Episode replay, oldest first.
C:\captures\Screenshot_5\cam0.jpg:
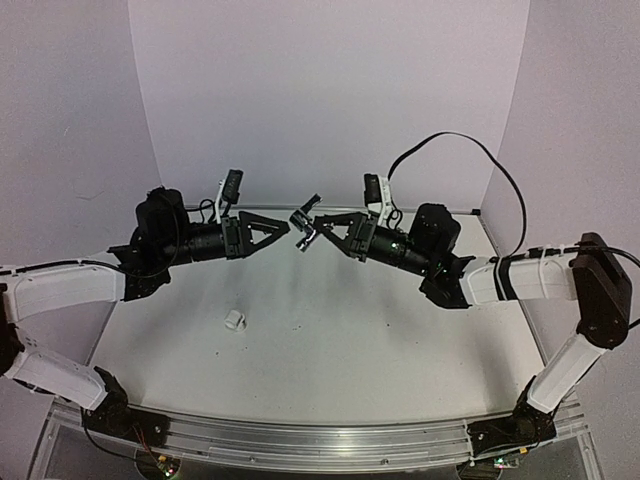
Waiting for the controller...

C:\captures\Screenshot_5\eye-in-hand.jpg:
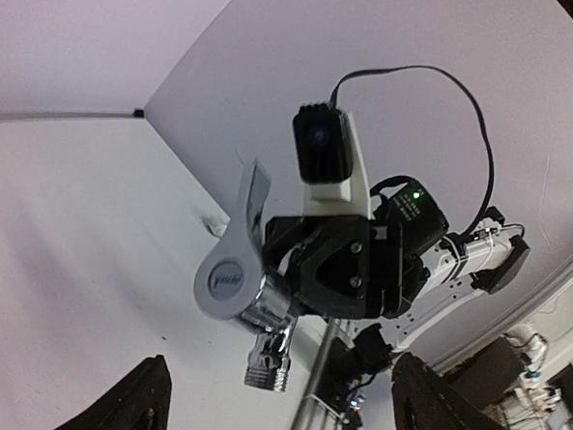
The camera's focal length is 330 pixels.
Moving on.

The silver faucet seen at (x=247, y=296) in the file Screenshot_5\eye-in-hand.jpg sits 5.7 inches from the camera.
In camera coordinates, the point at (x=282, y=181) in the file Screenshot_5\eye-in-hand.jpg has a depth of 30.0 inches.
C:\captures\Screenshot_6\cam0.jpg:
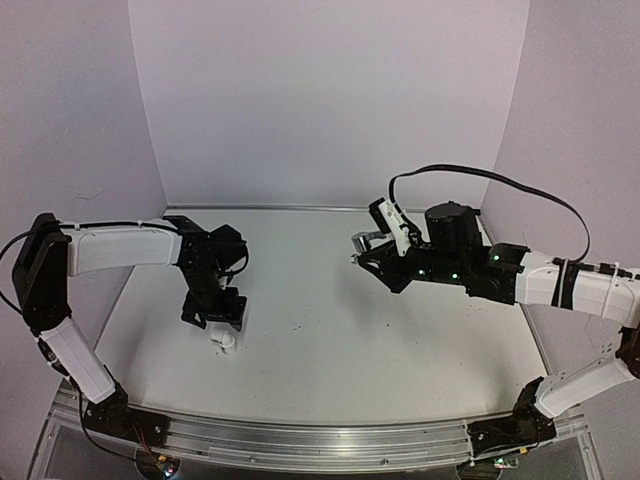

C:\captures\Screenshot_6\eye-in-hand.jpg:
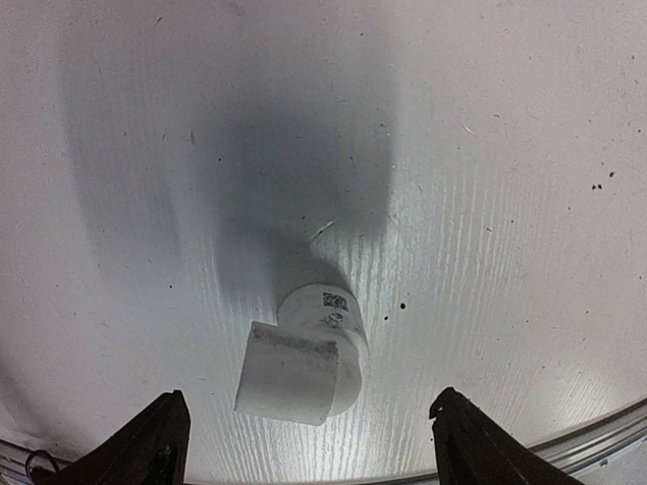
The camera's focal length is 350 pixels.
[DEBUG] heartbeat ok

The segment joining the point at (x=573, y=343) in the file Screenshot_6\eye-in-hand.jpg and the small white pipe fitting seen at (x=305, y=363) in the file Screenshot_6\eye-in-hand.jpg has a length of 7.5 inches.
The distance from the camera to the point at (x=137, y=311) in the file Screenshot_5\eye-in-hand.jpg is 16.4 inches.
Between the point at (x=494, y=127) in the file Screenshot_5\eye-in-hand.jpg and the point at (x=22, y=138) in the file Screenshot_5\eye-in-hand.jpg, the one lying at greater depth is the point at (x=494, y=127) in the file Screenshot_5\eye-in-hand.jpg.
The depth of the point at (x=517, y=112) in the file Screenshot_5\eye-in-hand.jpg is 22.7 inches.
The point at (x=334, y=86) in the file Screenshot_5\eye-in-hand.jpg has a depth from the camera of 26.8 inches.
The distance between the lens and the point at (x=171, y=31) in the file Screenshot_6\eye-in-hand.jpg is 4.1 inches.
